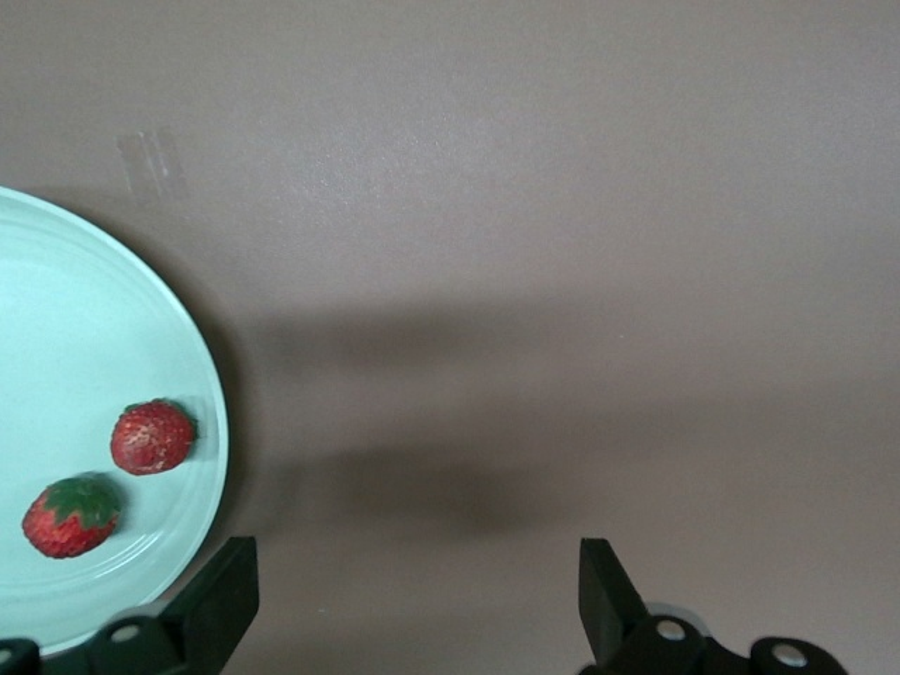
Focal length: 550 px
Along the gripper's own axes, the plate near [99, 338] is offset from the fingertips by 14.2 centimetres left, 5.8 centimetres up and 7.3 centimetres forward.
The left-right offset of the strawberry near [73, 516] with respect to the end effector is 14.5 centimetres left.
Ignoring sideways offset, the strawberry near [73, 516] is ahead of the fingertips along the gripper's pointing direction by 5.5 centimetres.
